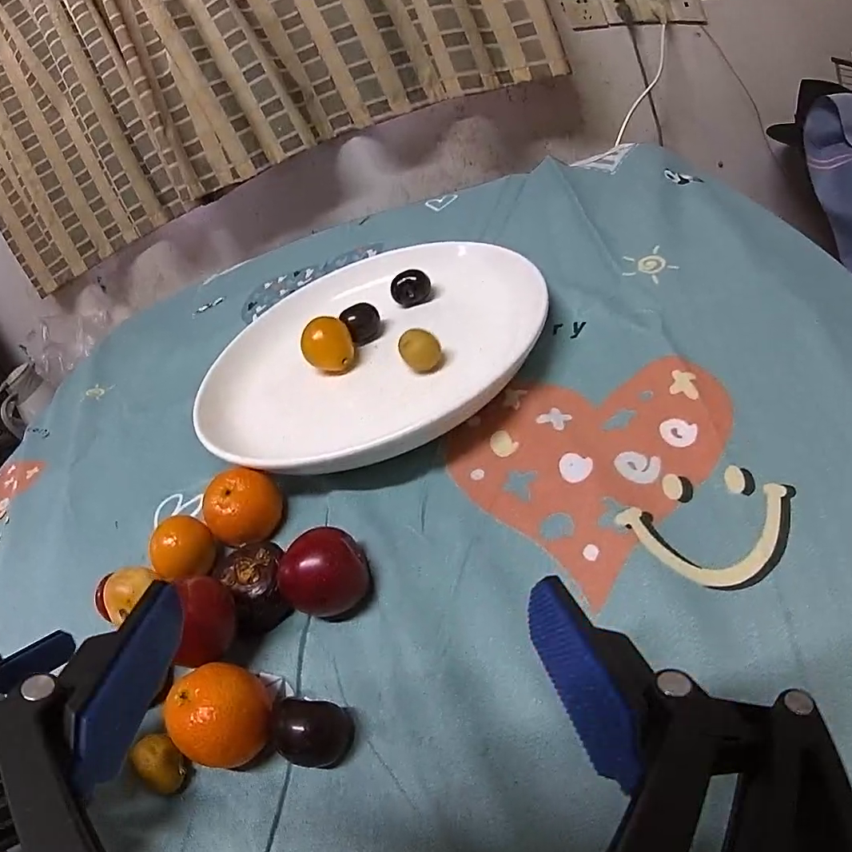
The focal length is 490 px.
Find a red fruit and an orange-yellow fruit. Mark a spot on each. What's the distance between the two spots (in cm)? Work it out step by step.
Red fruit: at (323, 574), depth: about 19.7 cm
Orange-yellow fruit: at (243, 505), depth: about 25.5 cm
Offset across the image: about 5.1 cm
Depth offset = 25.5 - 19.7 = 5.8 cm
Distance = sqrt(offset across the image^2 + depth offset^2) = sqrt(5.1^2 + 5.8^2) = 7.7 cm
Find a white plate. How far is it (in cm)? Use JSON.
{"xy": [265, 408], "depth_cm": 35.7}
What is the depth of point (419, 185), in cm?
97.7
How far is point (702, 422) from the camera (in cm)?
19.1
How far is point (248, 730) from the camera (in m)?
0.161
